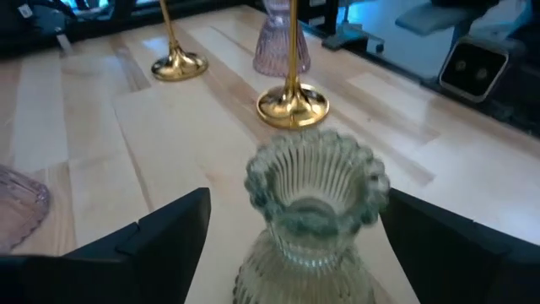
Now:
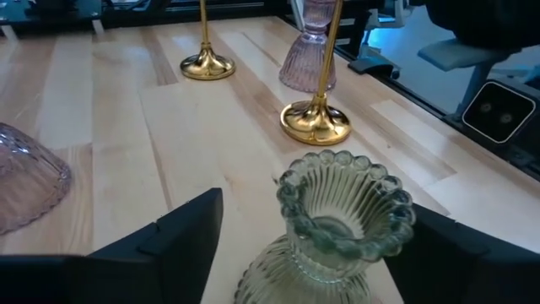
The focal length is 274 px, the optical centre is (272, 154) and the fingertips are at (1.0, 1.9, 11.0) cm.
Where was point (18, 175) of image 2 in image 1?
out of view
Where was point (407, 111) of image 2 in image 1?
[385, 80]
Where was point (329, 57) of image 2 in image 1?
[294, 37]
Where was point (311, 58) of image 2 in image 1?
[281, 42]
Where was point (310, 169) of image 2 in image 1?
[278, 153]
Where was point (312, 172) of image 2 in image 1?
[281, 156]
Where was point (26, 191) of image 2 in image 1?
[3, 218]
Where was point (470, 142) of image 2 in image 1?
[452, 102]
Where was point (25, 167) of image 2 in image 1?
out of view
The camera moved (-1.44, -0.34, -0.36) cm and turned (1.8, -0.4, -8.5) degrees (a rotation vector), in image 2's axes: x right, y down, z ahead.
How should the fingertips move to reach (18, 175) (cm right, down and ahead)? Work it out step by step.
Same point in image 1: out of view, so can't triangulate
Estimated depth ~ 16.3 cm
Right of the camera ~ -15.3 cm
Down from the camera ~ 1.3 cm
Offset = (right, down, depth) - fingertips = (-15.3, 1.3, 16.3) - (1.0, 1.9, 11.0) = (-16.3, -0.6, 5.3) cm
Between the fingers? no
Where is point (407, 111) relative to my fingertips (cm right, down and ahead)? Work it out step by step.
Same point in image 1: (385, 80)
Lens distortion: small
Corrected for the turn = (385, 80) rotated by (-1.8, 0.4, 8.5) degrees = (395, 106)
Parallax in x = 395 - 407 = -12 px
Pixels from centre = 395 - 272 = 123 px
Depth = (focal length * move right - pixels from centre * move ahead) / parallax = (274 * (-1.44) - 123 * (-0.36)) / (-12) = (-394.56 - (-44.28)) / (-12) = -350.28 / (-12) = 29.2 cm
Right of the camera ~ 14.5 cm
Down from the camera ~ -4.7 cm
Offset = (right, down, depth) - fingertips = (14.5, -4.7, 29.2) - (1.0, 1.9, 11.0) = (13.5, -6.6, 18.2) cm
Between the fingers? no
